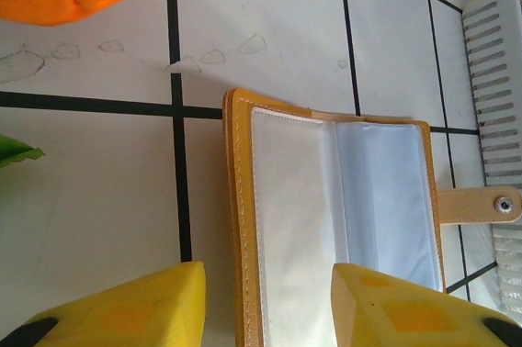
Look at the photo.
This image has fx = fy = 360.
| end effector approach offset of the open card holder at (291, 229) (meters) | 0.03 |
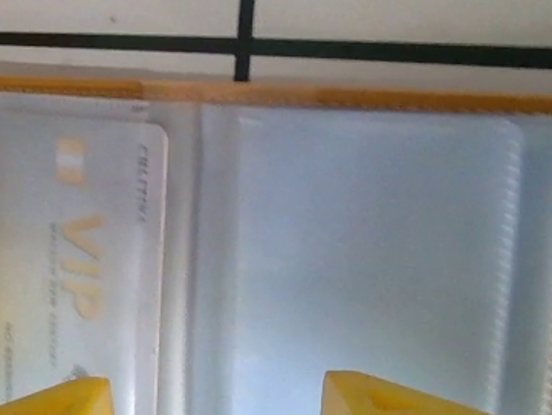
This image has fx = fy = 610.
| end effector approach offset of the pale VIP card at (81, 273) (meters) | 0.06 |
